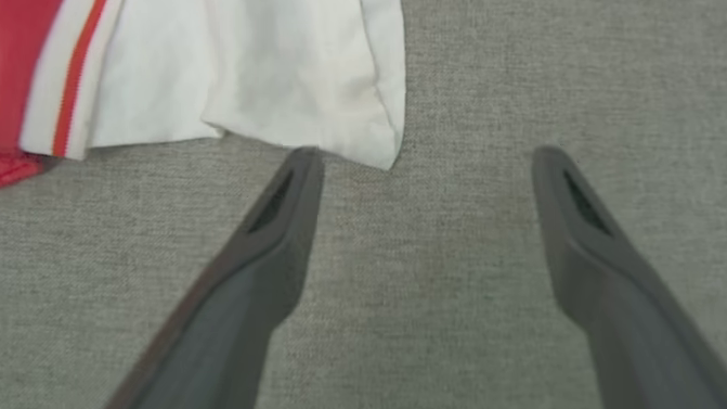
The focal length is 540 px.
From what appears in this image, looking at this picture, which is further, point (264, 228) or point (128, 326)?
point (128, 326)

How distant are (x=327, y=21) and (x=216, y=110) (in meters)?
0.045

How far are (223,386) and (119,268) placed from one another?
11.5cm

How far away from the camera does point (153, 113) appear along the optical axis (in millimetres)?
172

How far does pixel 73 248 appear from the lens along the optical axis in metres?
0.172

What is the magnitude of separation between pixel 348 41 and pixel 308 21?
0.015 m

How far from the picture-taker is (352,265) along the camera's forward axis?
0.549 ft

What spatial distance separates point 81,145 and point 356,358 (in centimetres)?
10.3

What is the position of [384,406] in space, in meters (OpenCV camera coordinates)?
(0.006, 0.059, 0.165)

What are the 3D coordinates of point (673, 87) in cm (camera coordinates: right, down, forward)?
(10.4, -3.9, 16.6)

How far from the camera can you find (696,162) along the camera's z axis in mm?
163

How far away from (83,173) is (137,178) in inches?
0.66

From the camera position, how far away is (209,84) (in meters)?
0.170

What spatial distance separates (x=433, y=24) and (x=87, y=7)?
11.0 cm

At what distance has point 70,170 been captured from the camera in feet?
0.568

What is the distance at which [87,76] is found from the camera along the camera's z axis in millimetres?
163

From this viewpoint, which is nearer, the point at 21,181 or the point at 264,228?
the point at 264,228

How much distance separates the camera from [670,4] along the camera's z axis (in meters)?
0.169

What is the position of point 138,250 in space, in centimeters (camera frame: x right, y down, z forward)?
(-6.8, 1.3, 17.1)

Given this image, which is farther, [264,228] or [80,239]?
[80,239]

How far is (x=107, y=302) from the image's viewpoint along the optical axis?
0.560ft
